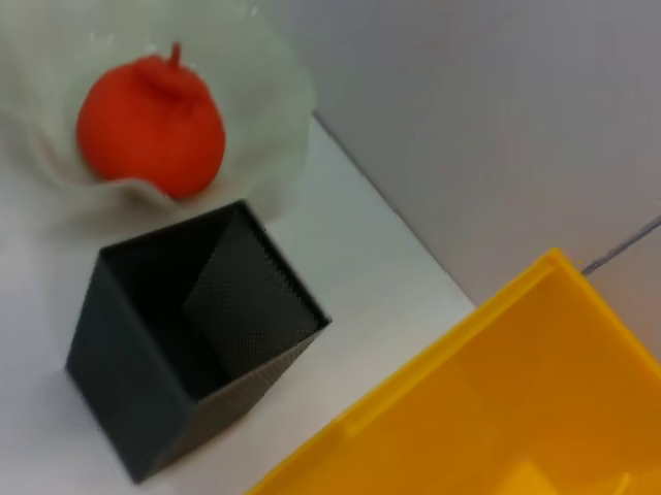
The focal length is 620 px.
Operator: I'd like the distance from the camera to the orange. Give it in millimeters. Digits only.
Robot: 370
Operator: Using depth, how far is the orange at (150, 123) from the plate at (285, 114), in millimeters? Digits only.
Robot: 118
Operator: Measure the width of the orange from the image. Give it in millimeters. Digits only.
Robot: 84
